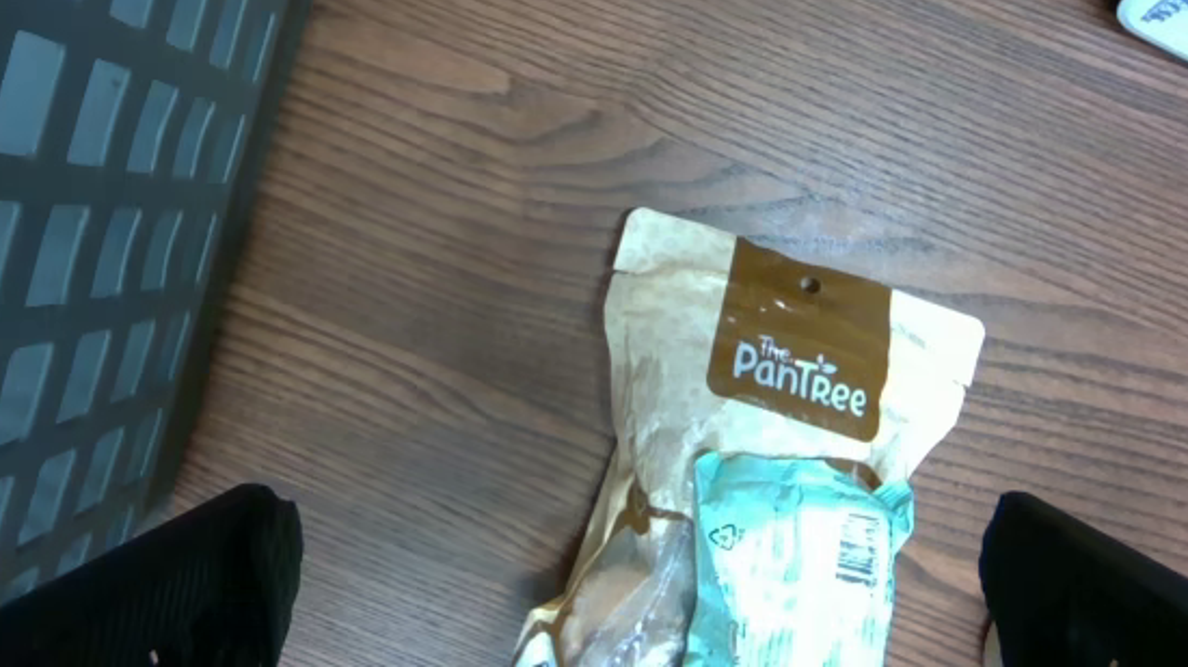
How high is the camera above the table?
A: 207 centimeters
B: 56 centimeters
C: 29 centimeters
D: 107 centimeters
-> C
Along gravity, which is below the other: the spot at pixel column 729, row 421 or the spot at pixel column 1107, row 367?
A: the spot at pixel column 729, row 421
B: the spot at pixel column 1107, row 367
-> B
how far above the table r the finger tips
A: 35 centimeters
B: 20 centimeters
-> B
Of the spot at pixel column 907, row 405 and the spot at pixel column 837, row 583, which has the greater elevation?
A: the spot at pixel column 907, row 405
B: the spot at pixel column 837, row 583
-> B
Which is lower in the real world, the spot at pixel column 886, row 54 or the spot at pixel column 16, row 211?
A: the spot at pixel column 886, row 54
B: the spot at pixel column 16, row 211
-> A
